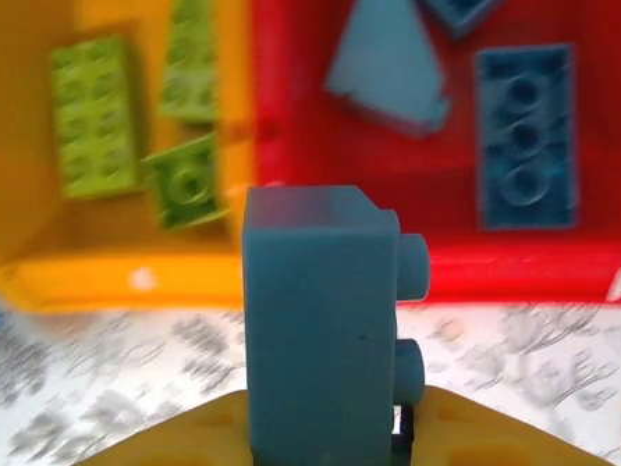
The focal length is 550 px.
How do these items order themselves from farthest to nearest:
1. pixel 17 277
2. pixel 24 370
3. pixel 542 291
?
pixel 24 370 > pixel 17 277 > pixel 542 291

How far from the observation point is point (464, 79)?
0.684 feet

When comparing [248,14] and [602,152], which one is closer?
[248,14]

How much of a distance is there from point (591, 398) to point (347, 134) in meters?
0.14

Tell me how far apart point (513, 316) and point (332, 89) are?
11.0 cm

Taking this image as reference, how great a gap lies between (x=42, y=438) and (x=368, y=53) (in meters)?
0.22

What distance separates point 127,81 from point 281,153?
11.3 centimetres

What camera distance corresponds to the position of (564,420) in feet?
0.67

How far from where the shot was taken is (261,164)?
0.15 meters

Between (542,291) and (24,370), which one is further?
(24,370)

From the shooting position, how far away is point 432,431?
0.244ft

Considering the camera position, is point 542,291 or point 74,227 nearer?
point 542,291

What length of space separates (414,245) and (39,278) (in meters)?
0.18

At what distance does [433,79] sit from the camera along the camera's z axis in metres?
0.18

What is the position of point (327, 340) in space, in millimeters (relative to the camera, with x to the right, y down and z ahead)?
(2, 12, 63)

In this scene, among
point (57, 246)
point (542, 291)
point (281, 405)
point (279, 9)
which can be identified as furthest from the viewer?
point (57, 246)

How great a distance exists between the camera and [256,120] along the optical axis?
0.492ft

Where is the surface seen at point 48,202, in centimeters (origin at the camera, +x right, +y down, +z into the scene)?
(-11.0, -1.3, 22.8)

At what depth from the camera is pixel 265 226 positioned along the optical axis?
61mm

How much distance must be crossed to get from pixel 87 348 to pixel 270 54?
6.60 inches

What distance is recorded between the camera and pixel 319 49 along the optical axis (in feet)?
0.62

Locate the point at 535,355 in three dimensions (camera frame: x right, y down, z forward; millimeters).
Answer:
(86, 47, 207)

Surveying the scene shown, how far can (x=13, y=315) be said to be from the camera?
257 millimetres
